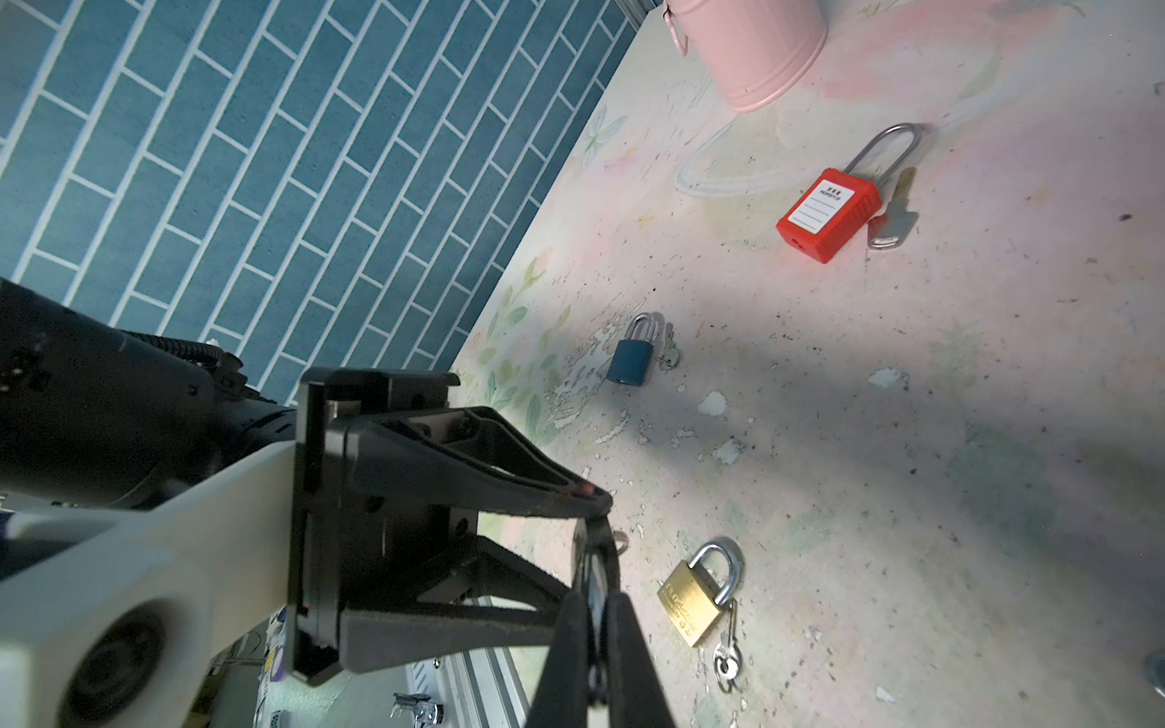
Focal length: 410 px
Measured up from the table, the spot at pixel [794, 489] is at 0 cm.
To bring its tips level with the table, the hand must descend 16 cm.
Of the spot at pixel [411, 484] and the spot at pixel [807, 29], the spot at pixel [807, 29] is lower.
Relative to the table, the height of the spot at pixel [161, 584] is 23 cm.
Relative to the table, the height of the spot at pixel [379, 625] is 18 cm.
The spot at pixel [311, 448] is 21 cm above the table.
